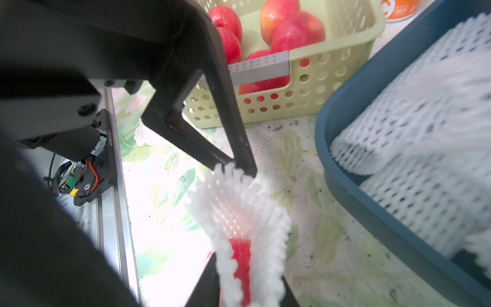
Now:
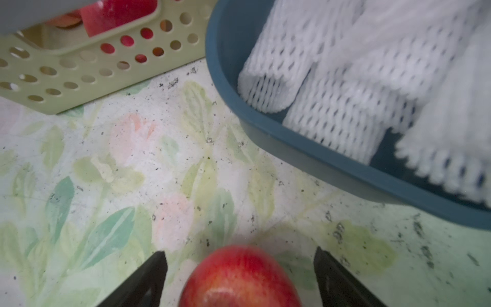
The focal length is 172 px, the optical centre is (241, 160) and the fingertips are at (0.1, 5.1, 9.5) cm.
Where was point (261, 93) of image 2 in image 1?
[350, 155]
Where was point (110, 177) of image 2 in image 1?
[216, 178]
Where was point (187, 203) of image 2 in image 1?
[260, 218]
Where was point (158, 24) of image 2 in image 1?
[284, 92]
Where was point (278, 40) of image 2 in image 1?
[377, 121]
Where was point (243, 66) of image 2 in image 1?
[340, 133]
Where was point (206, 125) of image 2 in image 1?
[294, 166]
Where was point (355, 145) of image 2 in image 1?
[434, 230]
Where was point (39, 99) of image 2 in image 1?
[198, 119]
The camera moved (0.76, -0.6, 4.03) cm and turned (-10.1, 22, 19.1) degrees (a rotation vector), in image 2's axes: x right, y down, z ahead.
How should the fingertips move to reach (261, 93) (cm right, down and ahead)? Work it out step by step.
In image 1: (350, 155)
Lens distortion: small, but non-square pixels can throw off triangulation
Estimated depth ≈ 11.3 cm
Right of the camera ≈ 1.3 cm
Down from the camera ≈ -4.1 cm
From the fingertips = (right, down, depth) - fingertips = (1.3, -4.1, 11.3) - (0.1, 5.1, 9.5) = (1.2, -9.2, 1.8) cm
Would closing now pinch that exact spot? no
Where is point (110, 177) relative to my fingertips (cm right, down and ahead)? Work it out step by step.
In image 1: (216, 178)
Lens distortion: small
With the camera's turn undone = (216, 178) rotated by (10.1, -22, -19.1) degrees = (146, 168)
Shift in x = 146 - 110 = 36 px
Pixels from centre = 146 - 241 = -95 px
Depth = (focal length · move right - pixels from centre · move ahead) / shift = (172 · 0.76 - (-95) · 4.03) / 36 = (130.72 - (-382.85)) / 36 = 513.57 / 36 = 14.3 cm
Right of the camera = (x - centre x) · depth / focal length = (110 - 241) · 14.3 / 172 = -10.9 cm
Down from the camera = (y - centre y) · depth / focal length = (177 - 160) · 14.3 / 172 = 1.4 cm
From the fingertips = (right, down, depth) - fingertips = (-10.9, 1.4, 14.3) - (0.1, 5.1, 9.5) = (-11.0, -3.7, 4.8) cm
Would closing now pinch that exact spot? no
